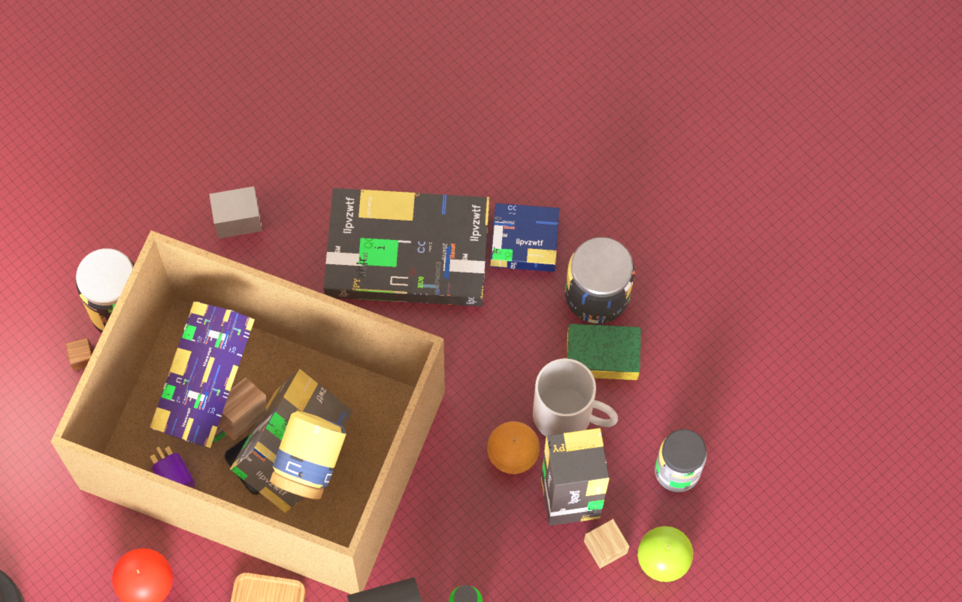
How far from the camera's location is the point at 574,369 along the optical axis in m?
2.87

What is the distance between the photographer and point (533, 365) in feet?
9.71

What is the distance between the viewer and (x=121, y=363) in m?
2.84

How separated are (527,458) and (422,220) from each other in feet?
1.22

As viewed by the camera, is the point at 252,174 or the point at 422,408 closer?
the point at 422,408

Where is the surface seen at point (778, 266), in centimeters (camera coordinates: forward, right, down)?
(301.2, 41.0, -4.7)

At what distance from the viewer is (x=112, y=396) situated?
285.3 cm

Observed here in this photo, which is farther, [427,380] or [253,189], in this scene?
[253,189]

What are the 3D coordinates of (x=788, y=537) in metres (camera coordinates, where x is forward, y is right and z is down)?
(2.880, 0.404, 0.311)

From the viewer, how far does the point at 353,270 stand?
9.736 feet

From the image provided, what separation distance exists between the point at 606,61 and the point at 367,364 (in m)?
0.57

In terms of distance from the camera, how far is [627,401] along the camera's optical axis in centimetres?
294.3

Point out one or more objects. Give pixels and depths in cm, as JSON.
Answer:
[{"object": "jar", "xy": [680, 460], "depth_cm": 281.0}, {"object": "box", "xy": [574, 476], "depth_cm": 270.0}]

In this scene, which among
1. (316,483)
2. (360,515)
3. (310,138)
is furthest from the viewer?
(310,138)

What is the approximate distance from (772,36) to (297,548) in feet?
3.37

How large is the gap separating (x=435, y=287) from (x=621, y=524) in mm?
404

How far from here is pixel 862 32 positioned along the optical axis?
10.290ft

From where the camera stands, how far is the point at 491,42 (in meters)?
3.13
